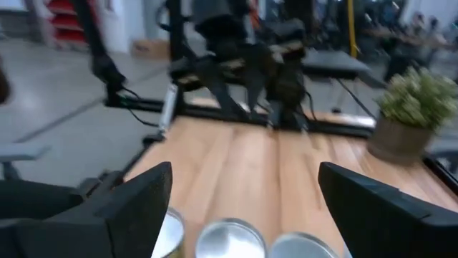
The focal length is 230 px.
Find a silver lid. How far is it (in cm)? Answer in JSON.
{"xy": [230, 239], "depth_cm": 22.2}
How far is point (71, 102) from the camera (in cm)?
297.0
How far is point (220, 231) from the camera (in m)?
0.229
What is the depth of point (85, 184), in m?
0.400
